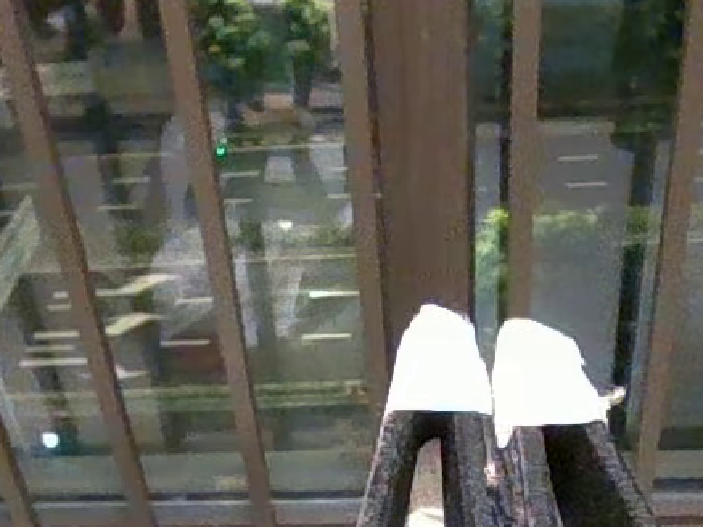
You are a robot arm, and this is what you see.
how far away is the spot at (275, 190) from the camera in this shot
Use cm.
84.9
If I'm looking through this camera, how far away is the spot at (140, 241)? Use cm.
88.5
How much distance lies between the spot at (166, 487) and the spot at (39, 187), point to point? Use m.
0.352
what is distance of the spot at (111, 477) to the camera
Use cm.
105.2
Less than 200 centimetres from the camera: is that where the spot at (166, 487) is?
yes
